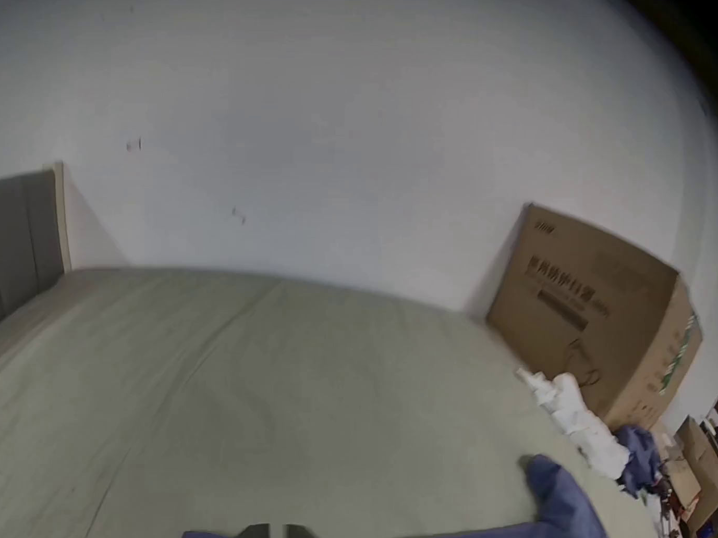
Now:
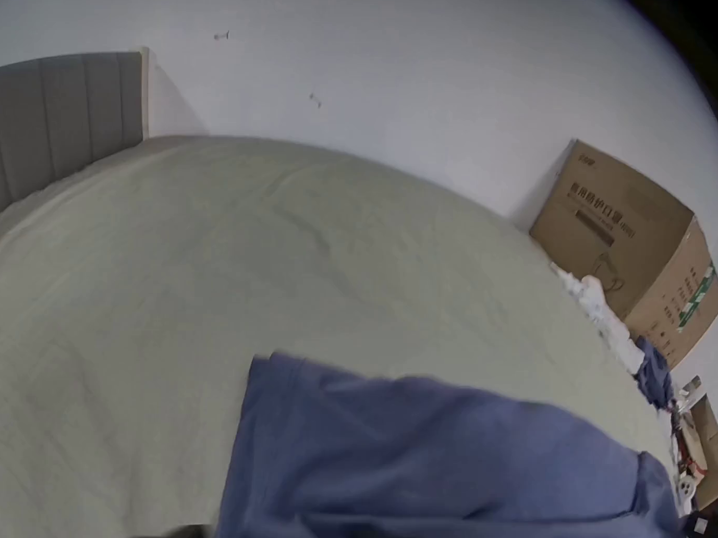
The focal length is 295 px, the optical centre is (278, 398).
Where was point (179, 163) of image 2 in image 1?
[73, 345]
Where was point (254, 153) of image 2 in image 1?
[163, 308]
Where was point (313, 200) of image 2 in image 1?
[212, 429]
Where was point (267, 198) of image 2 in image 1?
[151, 441]
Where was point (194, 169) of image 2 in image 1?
[83, 362]
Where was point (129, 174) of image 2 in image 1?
[17, 371]
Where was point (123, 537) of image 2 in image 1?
out of view
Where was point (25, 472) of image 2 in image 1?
out of view
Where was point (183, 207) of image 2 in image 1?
[52, 479]
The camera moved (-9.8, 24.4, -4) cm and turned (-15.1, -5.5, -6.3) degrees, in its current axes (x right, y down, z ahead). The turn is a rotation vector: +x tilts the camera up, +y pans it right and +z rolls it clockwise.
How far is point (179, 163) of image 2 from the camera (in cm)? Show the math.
In image 1: (73, 345)
Lens distortion: too large to triangulate
Depth ≈ 46.7 cm
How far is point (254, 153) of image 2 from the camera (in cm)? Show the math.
In image 1: (163, 308)
Lens distortion: too large to triangulate
Depth ≈ 56.0 cm
